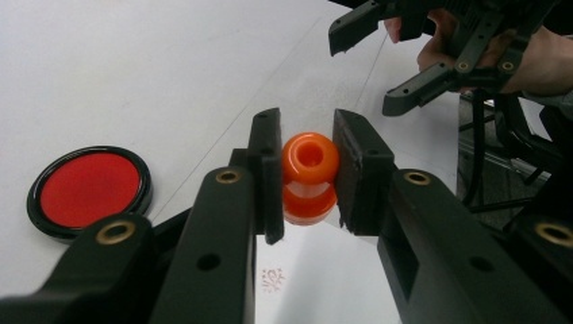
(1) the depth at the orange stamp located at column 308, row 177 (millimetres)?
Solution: 99 mm.
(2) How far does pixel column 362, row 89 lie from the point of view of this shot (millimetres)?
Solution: 317 mm.
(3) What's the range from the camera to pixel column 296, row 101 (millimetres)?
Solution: 287 mm.
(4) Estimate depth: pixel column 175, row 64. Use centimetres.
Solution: 29.0 cm.
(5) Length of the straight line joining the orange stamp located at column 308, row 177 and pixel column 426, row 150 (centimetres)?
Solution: 21.8 cm.
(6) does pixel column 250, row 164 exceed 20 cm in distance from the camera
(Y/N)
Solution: N.
